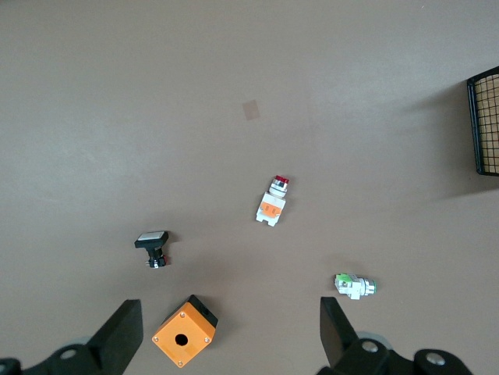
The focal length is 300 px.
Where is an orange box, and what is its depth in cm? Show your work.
Location: (185, 332)
Opposite edges: (169, 314), (204, 349)
Size in pixels = sqrt((204 - 169)**2 + (349 - 314)**2) = 49 px
True size ~ 7.9 cm
Depth = focal length * true size / size in pixels = 300 * 7.9 / 49 = 48.4 cm
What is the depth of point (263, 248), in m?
0.534
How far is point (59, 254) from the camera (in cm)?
56.0
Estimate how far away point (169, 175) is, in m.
0.529
